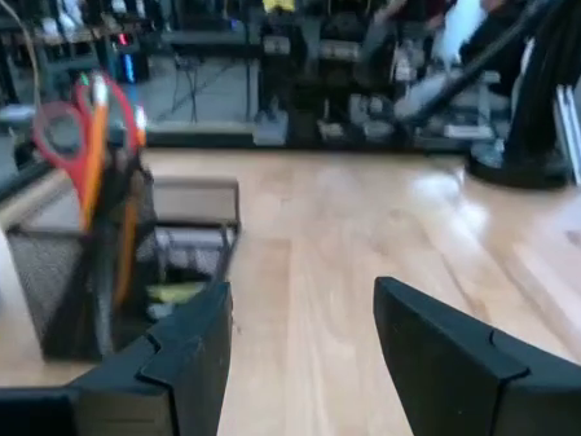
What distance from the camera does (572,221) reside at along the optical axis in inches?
19.05

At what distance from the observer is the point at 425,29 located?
17.05 inches

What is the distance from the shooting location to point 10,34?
3.690 m

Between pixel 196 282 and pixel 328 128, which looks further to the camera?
pixel 328 128

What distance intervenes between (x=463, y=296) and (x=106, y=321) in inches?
10.81

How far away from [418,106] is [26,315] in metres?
0.607

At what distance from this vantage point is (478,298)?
0.351 meters

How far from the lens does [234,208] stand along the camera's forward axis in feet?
1.410

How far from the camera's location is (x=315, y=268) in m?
0.384

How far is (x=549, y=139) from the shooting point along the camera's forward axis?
0.637m

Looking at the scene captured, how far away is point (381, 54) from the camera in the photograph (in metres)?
0.431

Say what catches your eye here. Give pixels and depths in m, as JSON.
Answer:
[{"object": "organizer", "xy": [114, 280], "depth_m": 0.270}]

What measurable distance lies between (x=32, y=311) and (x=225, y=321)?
216 millimetres

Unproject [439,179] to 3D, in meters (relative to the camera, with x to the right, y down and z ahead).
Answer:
(0.204, -0.054, 0.595)

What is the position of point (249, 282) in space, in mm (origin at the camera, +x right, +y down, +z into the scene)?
(-36, 56, 359)

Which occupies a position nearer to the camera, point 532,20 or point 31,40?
point 532,20

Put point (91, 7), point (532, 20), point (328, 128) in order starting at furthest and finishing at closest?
point (91, 7)
point (328, 128)
point (532, 20)

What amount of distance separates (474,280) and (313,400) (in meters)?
0.198
